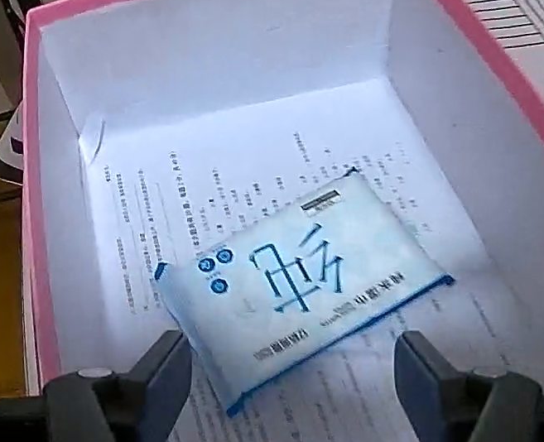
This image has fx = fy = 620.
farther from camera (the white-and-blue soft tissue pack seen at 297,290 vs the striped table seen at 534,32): The striped table.
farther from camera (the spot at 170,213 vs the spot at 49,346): The spot at 170,213.
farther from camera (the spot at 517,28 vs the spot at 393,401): The spot at 517,28.
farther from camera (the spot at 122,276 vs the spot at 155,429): The spot at 122,276.
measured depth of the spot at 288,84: 36.0 centimeters.
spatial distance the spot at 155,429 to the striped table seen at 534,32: 40.1 centimeters.
